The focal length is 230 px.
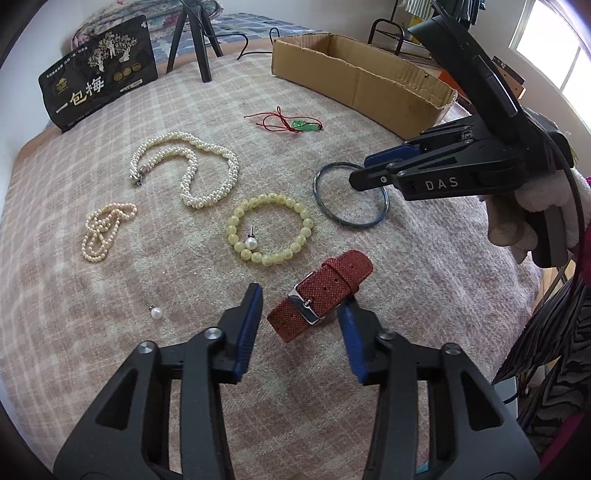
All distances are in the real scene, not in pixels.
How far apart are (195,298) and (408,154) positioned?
0.663 ft

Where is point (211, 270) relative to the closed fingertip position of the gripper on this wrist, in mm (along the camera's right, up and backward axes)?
(-58, 9, -16)

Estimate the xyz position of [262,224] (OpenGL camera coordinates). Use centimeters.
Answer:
(-2.5, 0.7, -16.7)

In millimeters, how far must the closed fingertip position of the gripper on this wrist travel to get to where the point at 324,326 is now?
32

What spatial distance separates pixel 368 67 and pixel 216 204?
14.62 inches

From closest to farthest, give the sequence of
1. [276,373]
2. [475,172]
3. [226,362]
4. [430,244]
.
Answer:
[226,362] < [475,172] < [276,373] < [430,244]

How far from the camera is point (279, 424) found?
0.340 ft

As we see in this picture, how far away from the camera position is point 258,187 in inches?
7.13

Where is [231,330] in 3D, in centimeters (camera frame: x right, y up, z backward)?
(-2.5, -3.7, -7.9)

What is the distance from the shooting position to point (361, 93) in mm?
226

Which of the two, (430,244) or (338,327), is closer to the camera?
(338,327)

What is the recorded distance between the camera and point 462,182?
0.311ft

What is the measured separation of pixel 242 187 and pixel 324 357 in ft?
0.462

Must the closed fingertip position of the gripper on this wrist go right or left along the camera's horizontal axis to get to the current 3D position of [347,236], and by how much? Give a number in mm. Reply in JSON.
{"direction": "right", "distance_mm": 38}

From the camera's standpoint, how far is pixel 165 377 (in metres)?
0.060

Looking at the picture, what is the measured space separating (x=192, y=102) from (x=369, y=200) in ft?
0.838

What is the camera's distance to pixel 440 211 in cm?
19.2

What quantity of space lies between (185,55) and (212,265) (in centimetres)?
51.7

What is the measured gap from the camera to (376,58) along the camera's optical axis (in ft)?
0.976

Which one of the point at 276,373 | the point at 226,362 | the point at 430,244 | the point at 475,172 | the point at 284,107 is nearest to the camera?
the point at 226,362

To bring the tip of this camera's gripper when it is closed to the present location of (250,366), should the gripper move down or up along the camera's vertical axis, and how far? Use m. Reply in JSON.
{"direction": "down", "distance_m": 0.047}

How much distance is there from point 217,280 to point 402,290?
13.2cm

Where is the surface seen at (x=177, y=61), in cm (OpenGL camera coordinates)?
(-25.7, 37.0, -33.4)

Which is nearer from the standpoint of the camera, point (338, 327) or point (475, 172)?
point (475, 172)

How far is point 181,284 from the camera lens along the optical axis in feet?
0.455

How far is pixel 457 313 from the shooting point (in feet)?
0.478
